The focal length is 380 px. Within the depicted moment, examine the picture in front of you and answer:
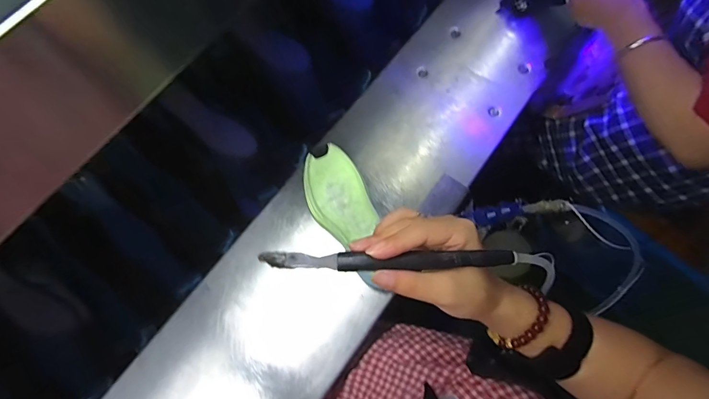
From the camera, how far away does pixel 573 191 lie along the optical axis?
0.84 meters

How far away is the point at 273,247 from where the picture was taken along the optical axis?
57.2 cm

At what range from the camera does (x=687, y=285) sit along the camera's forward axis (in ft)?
2.69

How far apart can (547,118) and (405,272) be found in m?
0.73

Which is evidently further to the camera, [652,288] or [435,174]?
[652,288]

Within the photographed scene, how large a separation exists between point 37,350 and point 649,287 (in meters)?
1.20

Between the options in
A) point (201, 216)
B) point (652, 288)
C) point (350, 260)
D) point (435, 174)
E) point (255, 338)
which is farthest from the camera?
point (652, 288)

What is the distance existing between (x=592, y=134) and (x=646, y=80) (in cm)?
25.6

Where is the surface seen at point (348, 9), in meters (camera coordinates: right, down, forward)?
(-0.012, -0.388, 0.777)

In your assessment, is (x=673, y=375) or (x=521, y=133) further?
(x=521, y=133)

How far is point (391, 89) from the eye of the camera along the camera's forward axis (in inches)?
26.05

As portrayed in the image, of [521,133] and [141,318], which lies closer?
[141,318]

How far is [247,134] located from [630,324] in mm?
991

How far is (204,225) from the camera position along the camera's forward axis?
2.173ft

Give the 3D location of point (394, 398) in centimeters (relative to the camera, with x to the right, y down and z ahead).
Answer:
(5.4, 26.4, 50.5)

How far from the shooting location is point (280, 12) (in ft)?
2.39

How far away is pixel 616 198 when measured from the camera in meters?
0.76

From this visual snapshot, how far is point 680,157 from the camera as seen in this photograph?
495 millimetres

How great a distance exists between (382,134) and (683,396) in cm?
47.8

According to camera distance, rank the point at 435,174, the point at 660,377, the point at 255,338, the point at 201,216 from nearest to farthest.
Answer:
the point at 660,377
the point at 255,338
the point at 435,174
the point at 201,216

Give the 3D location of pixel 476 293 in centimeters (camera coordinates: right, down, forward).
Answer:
(8.6, 6.6, 26.8)

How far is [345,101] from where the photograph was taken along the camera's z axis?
28.33 inches

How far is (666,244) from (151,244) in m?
0.99
